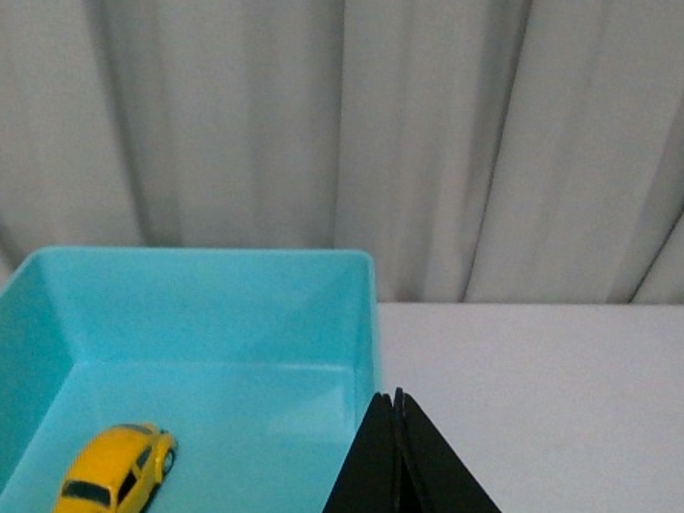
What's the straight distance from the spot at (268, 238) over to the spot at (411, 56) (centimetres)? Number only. 18.7
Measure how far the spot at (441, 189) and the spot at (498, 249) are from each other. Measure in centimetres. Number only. 7.7
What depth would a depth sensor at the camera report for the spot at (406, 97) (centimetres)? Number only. 44.0
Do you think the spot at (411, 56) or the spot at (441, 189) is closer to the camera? spot at (411, 56)
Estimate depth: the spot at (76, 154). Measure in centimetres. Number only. 44.9
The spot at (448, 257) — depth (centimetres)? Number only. 52.7
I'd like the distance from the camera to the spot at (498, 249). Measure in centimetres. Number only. 51.7
